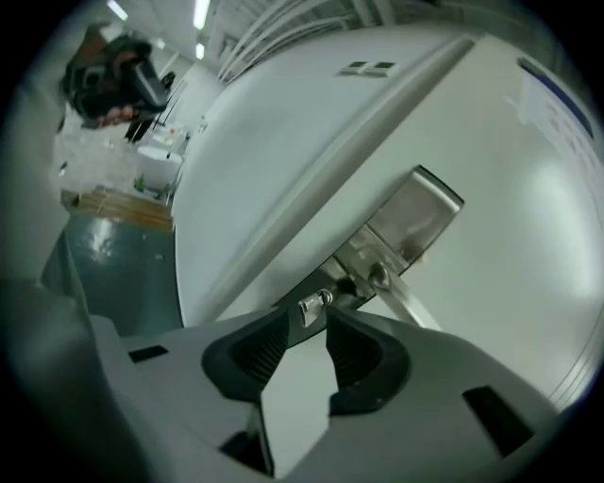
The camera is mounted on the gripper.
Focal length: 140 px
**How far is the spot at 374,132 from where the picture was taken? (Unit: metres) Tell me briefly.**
It's 0.215 m away.

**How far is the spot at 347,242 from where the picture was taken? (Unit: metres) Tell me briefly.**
It's 0.167 m away.

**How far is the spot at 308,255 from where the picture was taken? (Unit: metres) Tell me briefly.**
It's 0.196 m away.

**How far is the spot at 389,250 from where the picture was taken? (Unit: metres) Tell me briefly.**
It's 0.142 m away.

